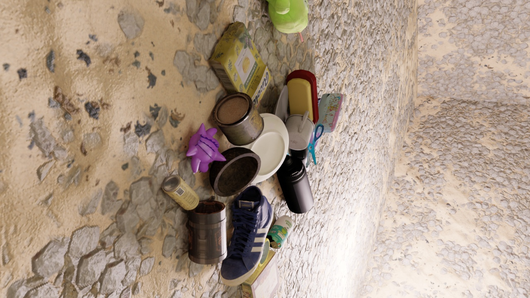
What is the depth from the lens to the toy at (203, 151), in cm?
74.6
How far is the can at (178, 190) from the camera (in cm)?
72.0
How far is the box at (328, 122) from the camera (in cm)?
122.3
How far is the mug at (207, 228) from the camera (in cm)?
79.8
